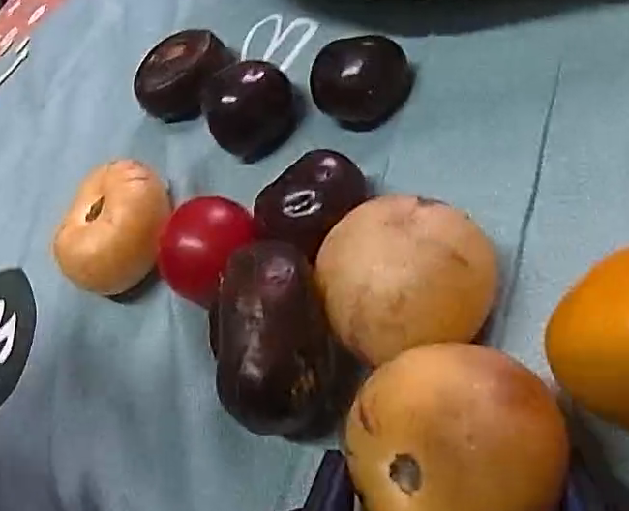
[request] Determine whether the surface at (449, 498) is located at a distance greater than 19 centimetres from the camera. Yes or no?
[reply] no
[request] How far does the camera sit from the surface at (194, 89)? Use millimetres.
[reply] I'd estimate 228 millimetres.
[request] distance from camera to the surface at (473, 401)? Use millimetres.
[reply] Roughly 95 millimetres.
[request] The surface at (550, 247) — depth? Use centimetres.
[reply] I'd say 13.9 centimetres.
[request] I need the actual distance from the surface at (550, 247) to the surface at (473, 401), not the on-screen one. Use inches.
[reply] 2.4 inches or so.
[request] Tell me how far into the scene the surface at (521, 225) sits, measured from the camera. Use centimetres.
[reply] Around 14.5 centimetres.
